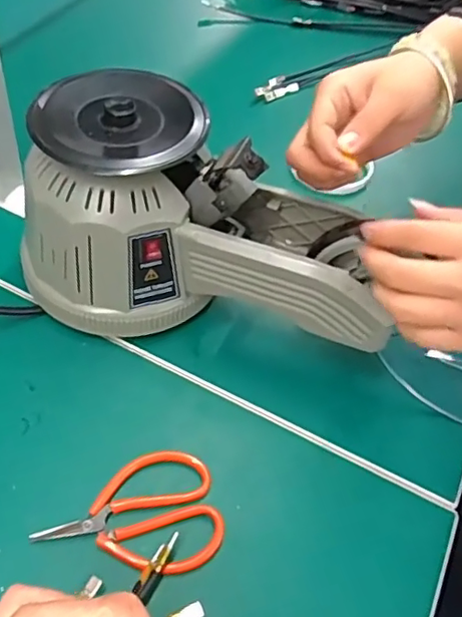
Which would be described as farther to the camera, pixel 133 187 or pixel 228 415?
pixel 228 415

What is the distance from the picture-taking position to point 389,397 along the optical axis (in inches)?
17.11

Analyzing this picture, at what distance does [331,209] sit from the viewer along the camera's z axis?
0.402 metres

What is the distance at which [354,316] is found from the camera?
376mm

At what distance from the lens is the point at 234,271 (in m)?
0.392

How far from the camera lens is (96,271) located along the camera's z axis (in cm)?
39.0

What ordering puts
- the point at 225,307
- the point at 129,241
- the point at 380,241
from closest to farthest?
the point at 380,241, the point at 129,241, the point at 225,307

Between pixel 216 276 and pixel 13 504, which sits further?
pixel 216 276

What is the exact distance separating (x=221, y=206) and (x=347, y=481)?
20.1 centimetres

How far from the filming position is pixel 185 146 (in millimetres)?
371

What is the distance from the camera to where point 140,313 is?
421 millimetres

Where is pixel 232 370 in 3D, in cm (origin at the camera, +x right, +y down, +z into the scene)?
(0.0, 4.8, 44.1)

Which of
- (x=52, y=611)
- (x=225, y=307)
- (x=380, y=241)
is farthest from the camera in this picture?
(x=225, y=307)

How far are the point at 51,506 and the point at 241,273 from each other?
0.197m

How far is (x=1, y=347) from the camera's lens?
0.418 m

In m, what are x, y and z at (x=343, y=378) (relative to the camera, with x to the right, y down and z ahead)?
(0.085, 0.054, 0.444)

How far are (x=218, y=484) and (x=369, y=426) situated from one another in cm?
12.1

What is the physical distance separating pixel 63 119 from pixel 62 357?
0.168 m

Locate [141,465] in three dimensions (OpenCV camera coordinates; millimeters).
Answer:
(-59, 102, 365)

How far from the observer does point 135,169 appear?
36.4cm

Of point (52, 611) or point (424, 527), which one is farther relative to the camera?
point (424, 527)

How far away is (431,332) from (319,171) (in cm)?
12.1

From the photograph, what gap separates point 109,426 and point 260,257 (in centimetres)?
15.8
